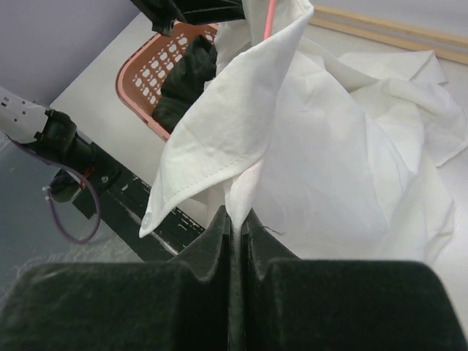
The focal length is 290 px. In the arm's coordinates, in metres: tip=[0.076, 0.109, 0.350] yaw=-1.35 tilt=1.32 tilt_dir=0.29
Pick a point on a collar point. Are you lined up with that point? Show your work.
Collar point: at (235, 219)
Where the gripper would land if lowered straight down: (236, 209)
Error right in the picture: about 0.007 m
Error up in the picture: about -0.013 m
Picture right, in the arm's axes = (cos(yaw), sin(yaw)) = (cos(-1.35), sin(-1.35)) = (0.219, -0.976)
Picture up, in the arm's axes = (-sin(yaw), cos(yaw)) = (0.976, 0.219)
Move = error right * picture right + error up * picture up = 0.007 * (0.219, -0.976) + (-0.013) * (0.976, 0.219) = (-0.011, -0.010) m
Goal = tip + move = (0.076, 0.109) + (-0.011, -0.010) = (0.065, 0.099) m
Length of the move = sqrt((-0.011)^2 + (-0.010)^2) = 0.015 m
Lined up (within 0.02 m)? 0.015 < 0.02, so yes
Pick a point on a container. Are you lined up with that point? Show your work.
Container: at (139, 80)
Where the gripper would land if lowered straight down: (236, 209)
Error right in the picture: about -0.232 m
Error up in the picture: about 0.315 m
Picture right, in the arm's axes = (cos(yaw), sin(yaw)) = (cos(-1.35), sin(-1.35)) = (0.219, -0.976)
Picture up, in the arm's axes = (-sin(yaw), cos(yaw)) = (0.976, 0.219)
Move = error right * picture right + error up * picture up = -0.232 * (0.219, -0.976) + 0.315 * (0.976, 0.219) = (0.257, 0.295) m
Goal = tip + move = (0.076, 0.109) + (0.257, 0.295) = (0.333, 0.404) m
Length of the move = sqrt(0.257^2 + 0.295^2) = 0.391 m
Lined up (within 0.02 m)? 0.391 >= 0.02, so no
